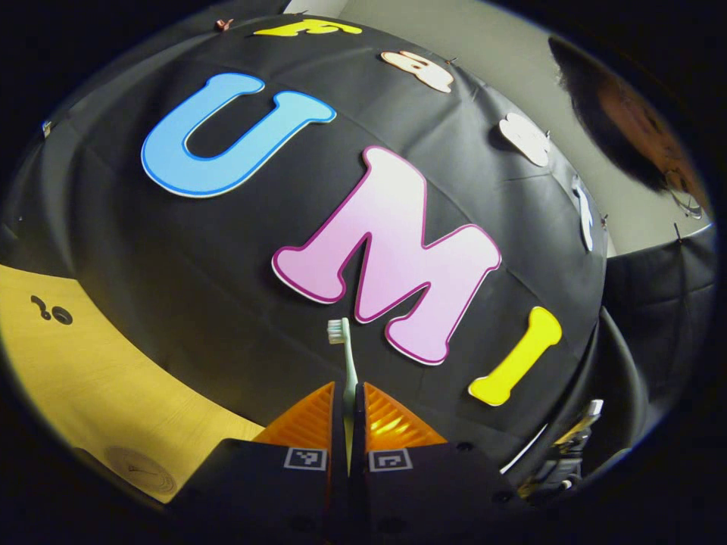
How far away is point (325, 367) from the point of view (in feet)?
1.098

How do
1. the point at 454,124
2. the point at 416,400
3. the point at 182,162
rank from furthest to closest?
the point at 454,124, the point at 416,400, the point at 182,162

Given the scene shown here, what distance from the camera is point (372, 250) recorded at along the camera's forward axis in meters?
0.354

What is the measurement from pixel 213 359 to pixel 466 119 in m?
0.766

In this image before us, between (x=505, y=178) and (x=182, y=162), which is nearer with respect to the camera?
(x=182, y=162)

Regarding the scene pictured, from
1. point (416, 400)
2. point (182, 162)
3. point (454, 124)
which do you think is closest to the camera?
point (182, 162)

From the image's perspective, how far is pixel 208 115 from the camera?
0.903 ft

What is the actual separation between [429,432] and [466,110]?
0.699 m

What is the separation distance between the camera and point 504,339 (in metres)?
0.427

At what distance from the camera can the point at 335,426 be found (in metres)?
0.079

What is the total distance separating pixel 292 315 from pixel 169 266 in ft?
0.704

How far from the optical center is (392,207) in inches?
14.57

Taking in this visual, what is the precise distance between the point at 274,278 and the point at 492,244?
0.409m

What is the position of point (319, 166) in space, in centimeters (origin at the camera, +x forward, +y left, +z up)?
(34.0, 6.6, 18.8)

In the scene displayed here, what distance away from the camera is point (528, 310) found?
0.441m

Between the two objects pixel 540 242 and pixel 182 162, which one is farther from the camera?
pixel 540 242

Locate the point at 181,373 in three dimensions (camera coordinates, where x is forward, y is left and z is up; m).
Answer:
(0.291, 0.309, -0.195)

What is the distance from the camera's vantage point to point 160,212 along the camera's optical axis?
0.269 metres

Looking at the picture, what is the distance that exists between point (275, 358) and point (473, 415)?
1.474ft

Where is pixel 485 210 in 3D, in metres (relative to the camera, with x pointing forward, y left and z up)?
(0.439, -0.251, 0.146)

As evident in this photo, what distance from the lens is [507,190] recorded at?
1.509ft

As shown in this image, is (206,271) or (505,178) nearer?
(206,271)

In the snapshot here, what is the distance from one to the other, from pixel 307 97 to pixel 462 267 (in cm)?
46.4
